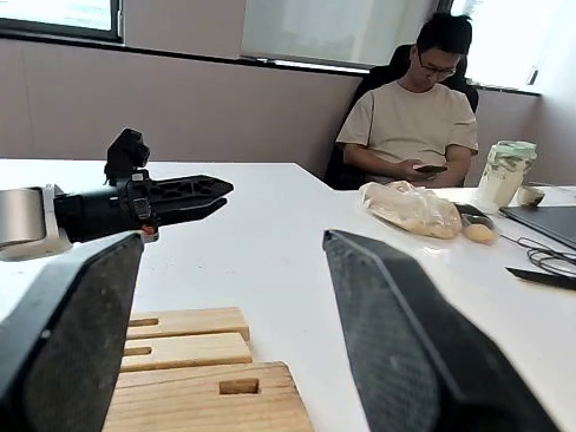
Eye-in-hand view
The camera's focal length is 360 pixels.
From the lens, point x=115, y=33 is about 125.3 centimeters away.
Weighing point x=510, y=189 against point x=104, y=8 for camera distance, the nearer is point x=510, y=189.
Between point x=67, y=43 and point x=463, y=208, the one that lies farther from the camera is point x=67, y=43.
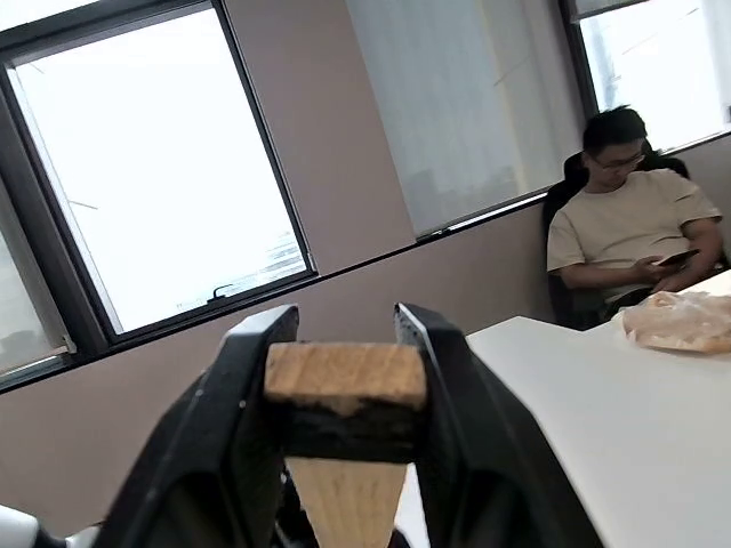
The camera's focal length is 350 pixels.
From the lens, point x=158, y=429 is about 6.1 centimeters away.
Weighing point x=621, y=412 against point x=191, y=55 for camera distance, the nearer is point x=621, y=412.
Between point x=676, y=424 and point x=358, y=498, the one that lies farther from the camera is point x=676, y=424.
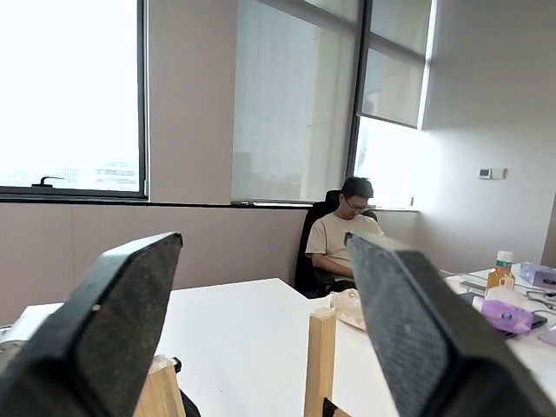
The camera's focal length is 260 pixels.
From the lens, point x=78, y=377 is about 5.5 centimeters away.
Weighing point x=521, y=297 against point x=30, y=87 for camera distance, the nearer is point x=521, y=297.
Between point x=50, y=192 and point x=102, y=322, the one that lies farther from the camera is point x=50, y=192.
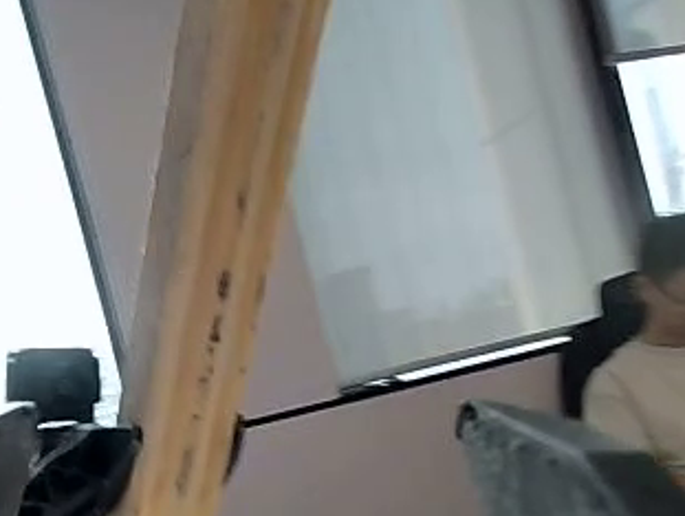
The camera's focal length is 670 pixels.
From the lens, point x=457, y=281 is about 176.8 centimeters away.
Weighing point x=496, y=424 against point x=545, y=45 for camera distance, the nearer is point x=496, y=424.
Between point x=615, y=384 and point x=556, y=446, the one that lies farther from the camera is point x=615, y=384.
